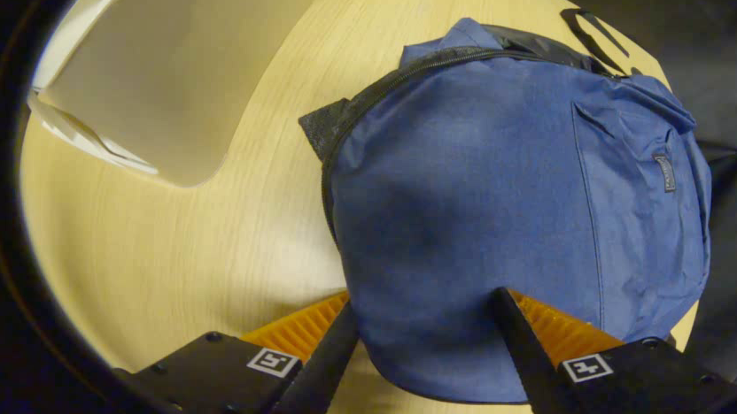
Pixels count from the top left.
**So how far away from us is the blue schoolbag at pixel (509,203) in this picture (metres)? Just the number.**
0.150

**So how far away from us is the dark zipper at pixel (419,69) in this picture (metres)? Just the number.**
0.167

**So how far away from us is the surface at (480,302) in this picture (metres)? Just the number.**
0.139

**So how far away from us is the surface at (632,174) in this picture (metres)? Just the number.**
0.163

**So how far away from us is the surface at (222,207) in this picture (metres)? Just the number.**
0.183

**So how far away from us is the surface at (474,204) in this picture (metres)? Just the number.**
0.150

